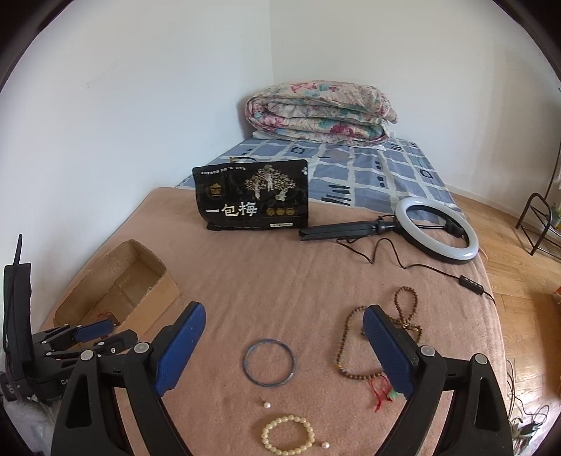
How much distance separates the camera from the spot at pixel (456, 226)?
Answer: 426 millimetres
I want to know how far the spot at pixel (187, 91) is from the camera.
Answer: 608 millimetres
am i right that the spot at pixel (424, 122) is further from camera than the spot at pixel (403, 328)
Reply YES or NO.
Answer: YES
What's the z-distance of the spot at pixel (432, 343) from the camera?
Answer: 248 millimetres
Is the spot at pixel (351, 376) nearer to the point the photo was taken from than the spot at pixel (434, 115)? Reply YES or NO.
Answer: YES
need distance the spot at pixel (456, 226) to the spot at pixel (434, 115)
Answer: 1141 millimetres
